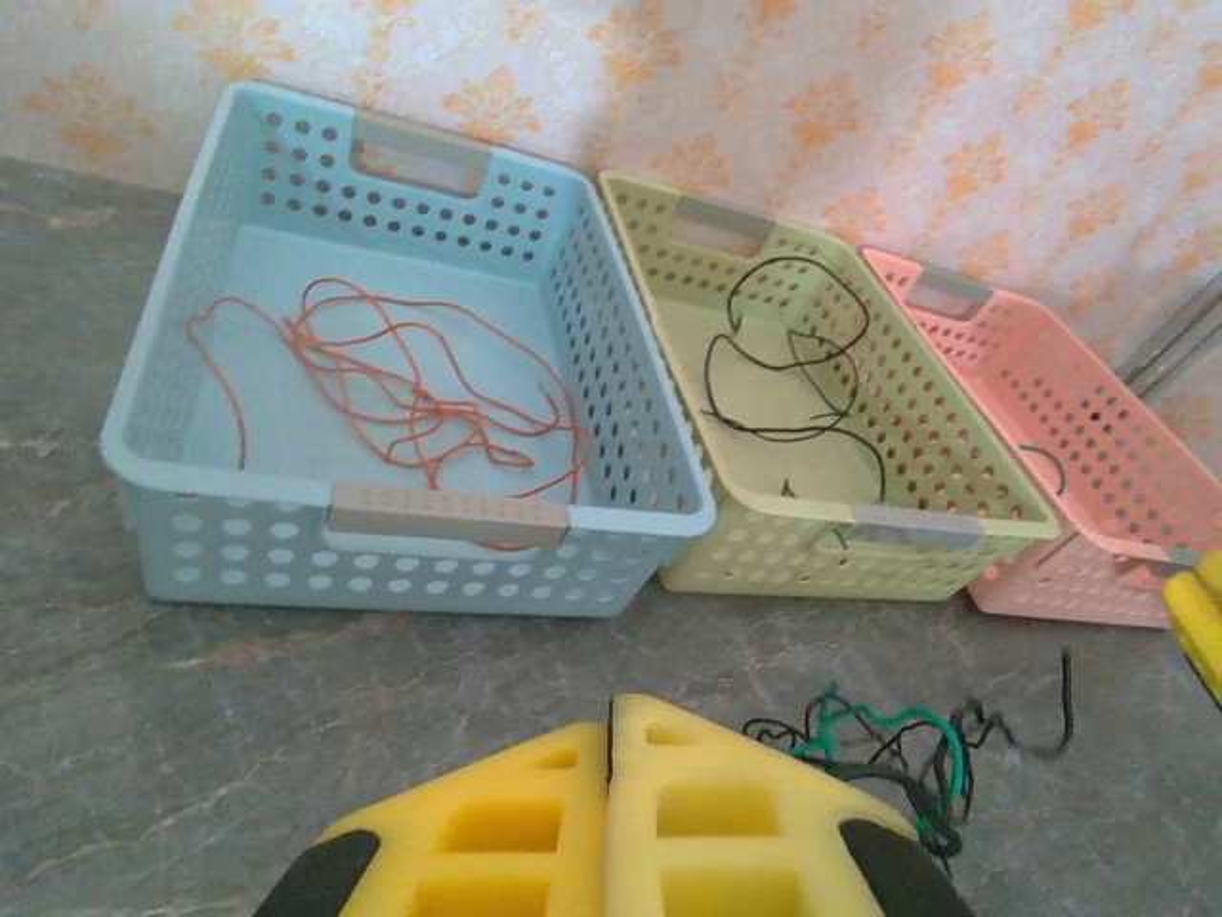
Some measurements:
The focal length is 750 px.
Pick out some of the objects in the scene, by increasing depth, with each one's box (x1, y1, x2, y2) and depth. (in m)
- green wire: [790, 684, 966, 799], 0.337 m
- red wire: [187, 277, 592, 501], 0.382 m
- blue plastic basket: [103, 84, 714, 617], 0.437 m
- green plastic basket: [600, 172, 1058, 600], 0.471 m
- pink plastic basket: [861, 246, 1222, 627], 0.552 m
- black wire: [703, 256, 886, 502], 0.584 m

